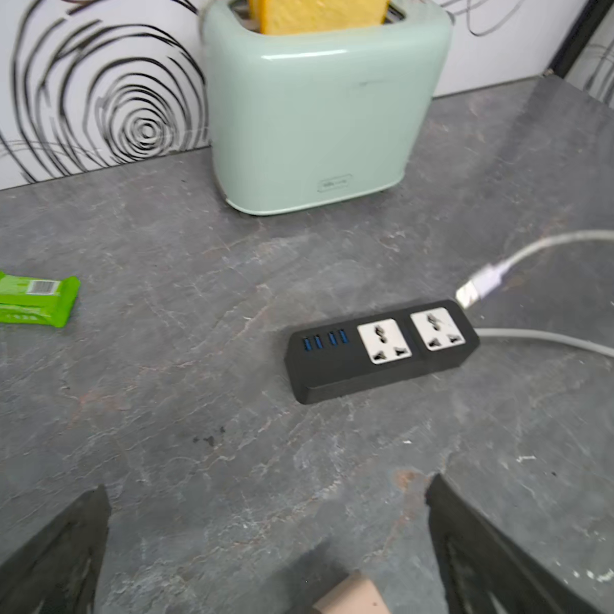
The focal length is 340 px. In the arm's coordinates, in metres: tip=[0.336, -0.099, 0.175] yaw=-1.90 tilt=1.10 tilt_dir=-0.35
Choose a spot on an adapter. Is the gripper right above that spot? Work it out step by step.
Adapter: at (345, 356)
Spot straight below the gripper: (253, 547)
Gap right in the image ≈ 0.070 m
Gap up in the image ≈ 0.117 m
Image right, in the arm's axes = (cos(yaw), sin(yaw)) = (cos(-1.90), sin(-1.90)) = (-0.323, -0.946)
Image up, in the arm's axes = (-sin(yaw), cos(yaw)) = (0.946, -0.323)
Move = gap right × image right + gap up × image up = 0.070 × (-0.323, -0.946) + 0.117 × (0.946, -0.323) = (0.088, -0.104) m
New position = tip + move = (0.336, -0.099) + (0.088, -0.104) = (0.424, -0.203) m
Distance to move = √(0.088² + (-0.104)²) = 0.136 m
Lined up (within 0.02 m)? 0.136 ≥ 0.02, so no
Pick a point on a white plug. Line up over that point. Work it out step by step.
White plug: at (386, 344)
Spot straight below the gripper: (253, 547)
Gap right in the image ≈ 0.105 m
Gap up in the image ≈ 0.129 m
Image right, in the arm's axes = (cos(yaw), sin(yaw)) = (cos(-1.90), sin(-1.90)) = (-0.323, -0.946)
Image up, in the arm's axes = (-sin(yaw), cos(yaw)) = (0.946, -0.323)
Move = gap right × image right + gap up × image up = 0.105 × (-0.323, -0.946) + 0.129 × (0.946, -0.323) = (0.088, -0.141) m
New position = tip + move = (0.336, -0.099) + (0.088, -0.141) = (0.424, -0.240) m
Distance to move = √(0.088² + (-0.141)²) = 0.166 m
Already lined up (within 0.02 m)? 0.166 ≥ 0.02, so no
